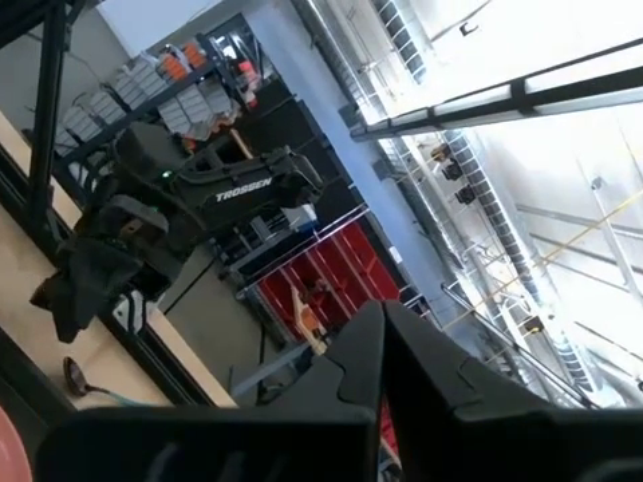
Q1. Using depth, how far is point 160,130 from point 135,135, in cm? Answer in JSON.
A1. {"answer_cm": 4.0}

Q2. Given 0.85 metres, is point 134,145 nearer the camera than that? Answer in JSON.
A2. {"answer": true}

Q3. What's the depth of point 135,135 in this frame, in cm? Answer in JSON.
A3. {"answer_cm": 44.7}

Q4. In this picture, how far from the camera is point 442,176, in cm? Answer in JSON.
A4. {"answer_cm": 483.3}

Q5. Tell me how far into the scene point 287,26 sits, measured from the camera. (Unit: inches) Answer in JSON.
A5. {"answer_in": 183.0}

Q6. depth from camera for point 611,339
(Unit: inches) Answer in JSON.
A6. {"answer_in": 162.6}

